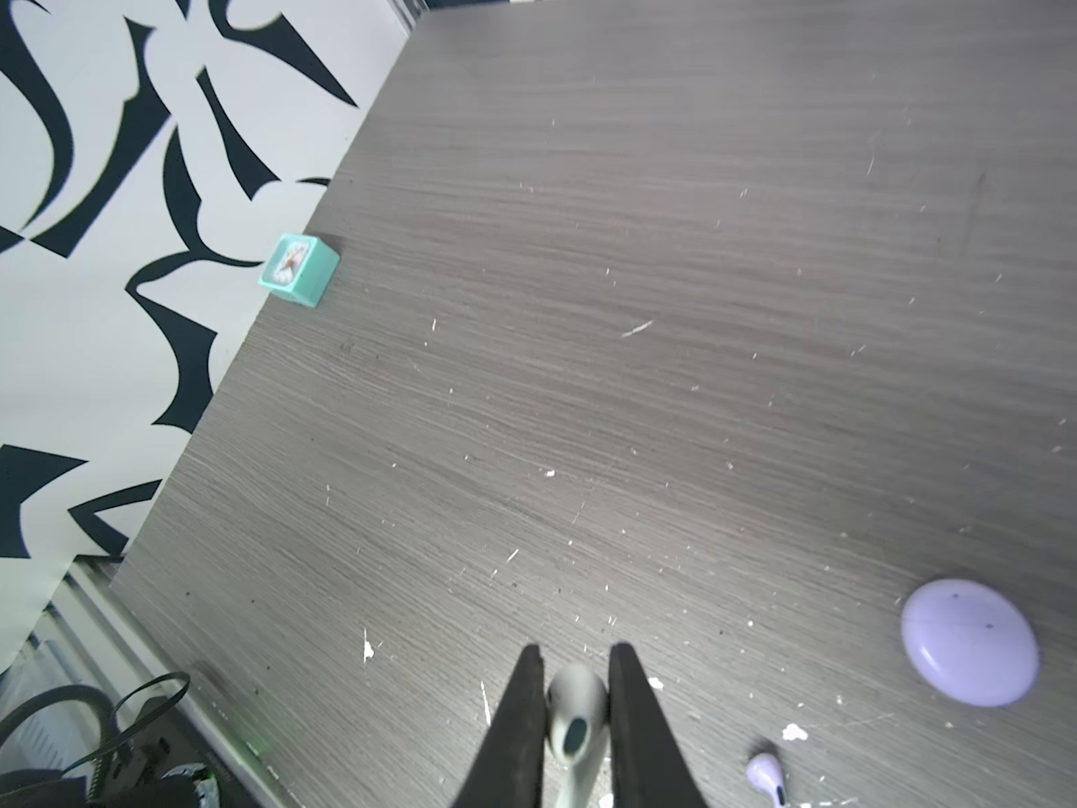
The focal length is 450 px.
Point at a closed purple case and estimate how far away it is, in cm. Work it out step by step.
Position in the image: (967, 640)
Endpoints: (936, 688), (1004, 597)
Size in the image = √((1004 - 936)² + (688 - 597)²) = 114 px
True size ≈ 4.9 cm
Distance = focal length × true size / size in the image = 450 × 4.9 / 114 = 19.3 cm
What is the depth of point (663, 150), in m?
0.377
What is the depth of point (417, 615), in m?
0.322
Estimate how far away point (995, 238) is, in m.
0.268
